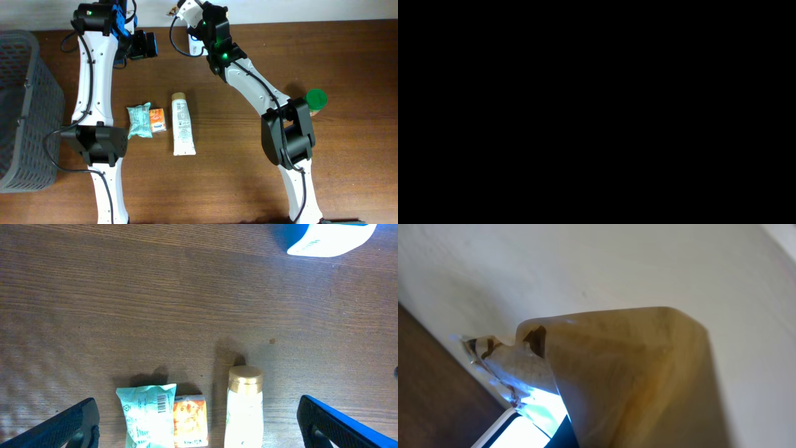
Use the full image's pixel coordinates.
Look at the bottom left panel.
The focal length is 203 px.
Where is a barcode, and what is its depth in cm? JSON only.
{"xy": [163, 403], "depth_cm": 27.4}
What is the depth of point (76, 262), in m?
0.262
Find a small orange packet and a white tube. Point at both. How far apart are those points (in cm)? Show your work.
Small orange packet: pixel (189, 422), depth ≈ 28.9 cm
White tube: pixel (244, 407), depth ≈ 25.5 cm
Gap across the image ≈ 8.0 cm
Depth gap = 28.9 - 25.5 = 3.4 cm
Distance = sqrt(gap across the image^2 + depth gap^2) = sqrt(8.0^2 + 3.4^2) = 8.7 cm
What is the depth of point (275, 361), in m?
0.326
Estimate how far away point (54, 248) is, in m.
0.256
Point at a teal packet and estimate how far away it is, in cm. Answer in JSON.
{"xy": [147, 414], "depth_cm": 27.0}
